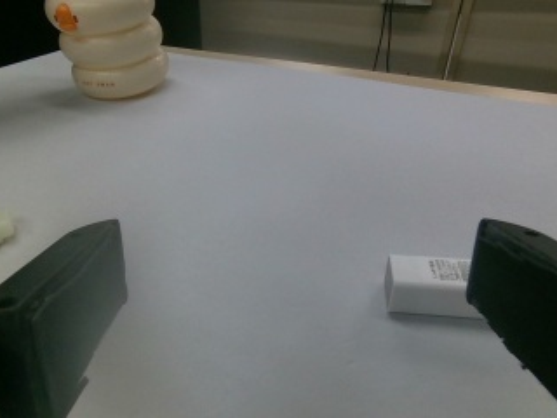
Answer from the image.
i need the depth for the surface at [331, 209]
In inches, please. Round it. about 9 inches
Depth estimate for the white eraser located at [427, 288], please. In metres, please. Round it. about 0.16 metres
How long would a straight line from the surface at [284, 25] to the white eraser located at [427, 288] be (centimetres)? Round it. about 152 centimetres
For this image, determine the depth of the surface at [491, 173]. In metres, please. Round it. about 0.26 metres
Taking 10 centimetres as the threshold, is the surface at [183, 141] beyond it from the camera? yes
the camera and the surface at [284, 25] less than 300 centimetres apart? yes
